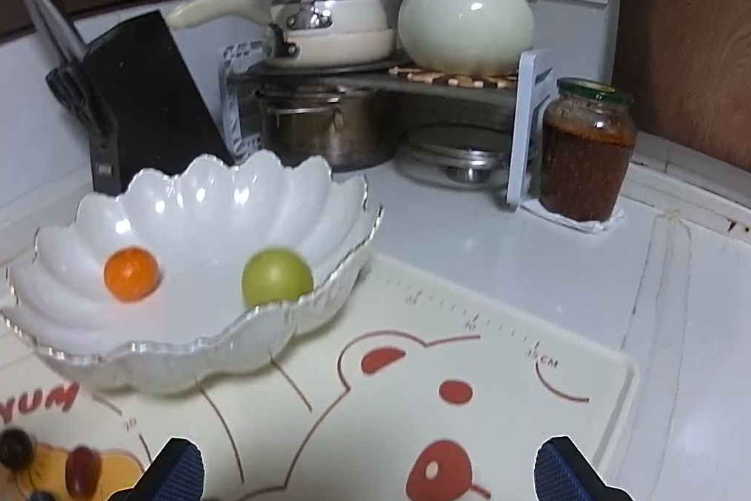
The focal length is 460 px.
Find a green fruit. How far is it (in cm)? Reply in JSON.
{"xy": [277, 274], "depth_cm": 28.8}
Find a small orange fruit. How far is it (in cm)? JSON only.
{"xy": [130, 271], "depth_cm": 31.5}
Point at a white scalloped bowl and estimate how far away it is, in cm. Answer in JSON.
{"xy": [203, 220], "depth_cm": 40.4}
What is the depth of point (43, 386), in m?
0.269
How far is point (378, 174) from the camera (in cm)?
55.5
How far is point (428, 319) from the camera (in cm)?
32.3
